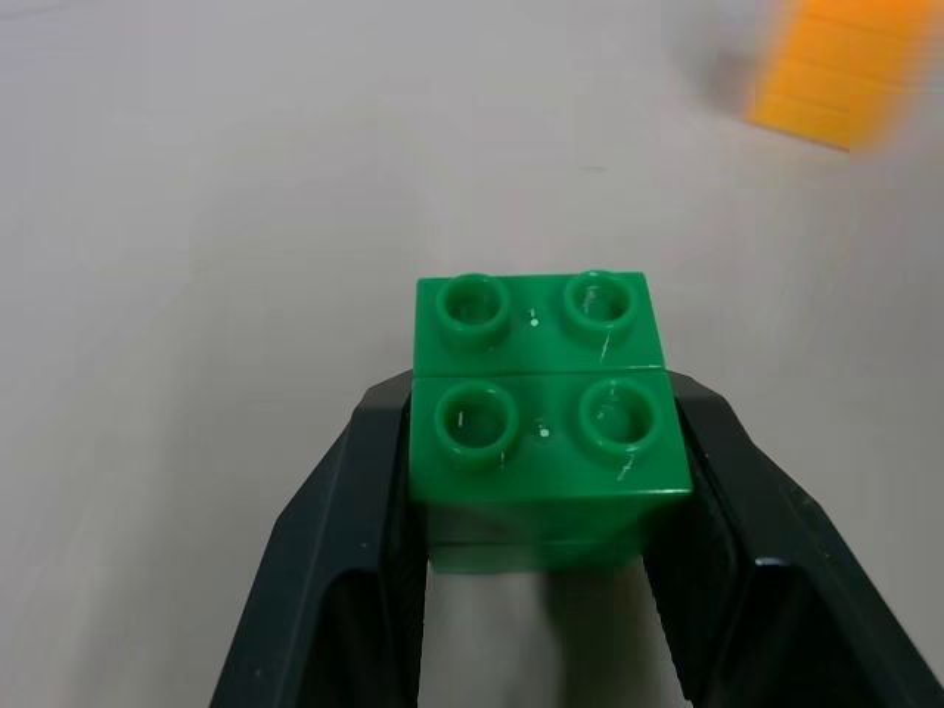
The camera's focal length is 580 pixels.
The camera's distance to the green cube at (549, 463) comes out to 0.068m.
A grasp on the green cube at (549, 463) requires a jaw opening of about 0.033m.
